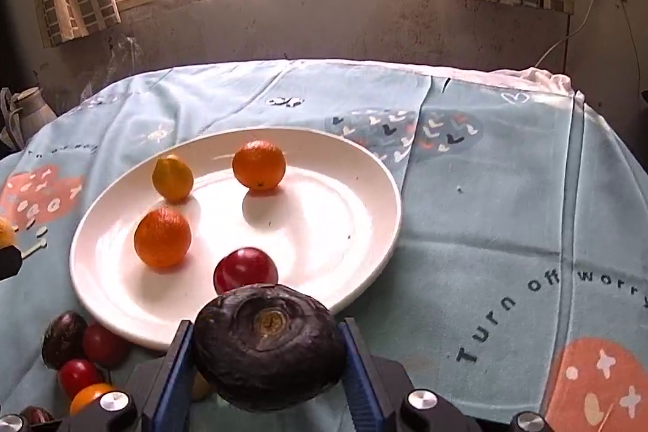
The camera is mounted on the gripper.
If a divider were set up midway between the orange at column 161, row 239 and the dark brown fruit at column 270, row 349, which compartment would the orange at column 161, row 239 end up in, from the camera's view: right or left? left
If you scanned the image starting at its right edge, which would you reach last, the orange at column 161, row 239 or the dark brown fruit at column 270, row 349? the orange
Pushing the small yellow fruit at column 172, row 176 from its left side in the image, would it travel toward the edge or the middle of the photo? the middle
